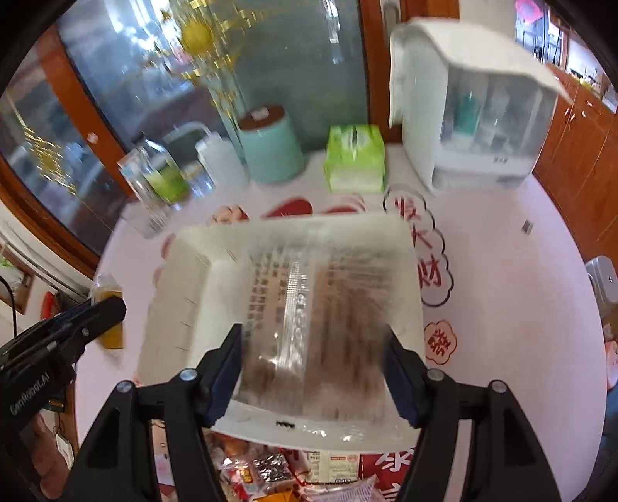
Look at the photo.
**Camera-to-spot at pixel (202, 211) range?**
44.9 cm.

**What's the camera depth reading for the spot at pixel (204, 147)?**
40.3 cm.

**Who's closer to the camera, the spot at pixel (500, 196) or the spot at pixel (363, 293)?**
The spot at pixel (363, 293).

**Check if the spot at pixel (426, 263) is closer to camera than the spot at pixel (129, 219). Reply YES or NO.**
YES.

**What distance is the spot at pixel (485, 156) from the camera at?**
25.5 cm.

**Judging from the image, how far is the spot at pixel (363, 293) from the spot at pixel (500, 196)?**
44.9 cm.

